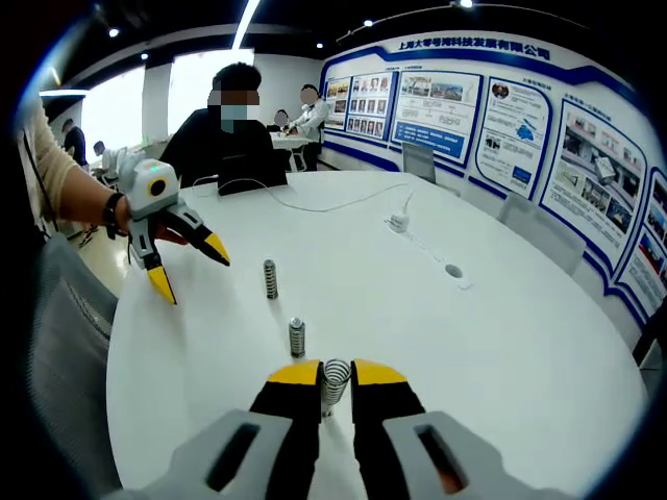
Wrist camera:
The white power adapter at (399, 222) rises 40 millimeters from the work surface.
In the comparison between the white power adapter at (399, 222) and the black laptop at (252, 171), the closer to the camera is the white power adapter.
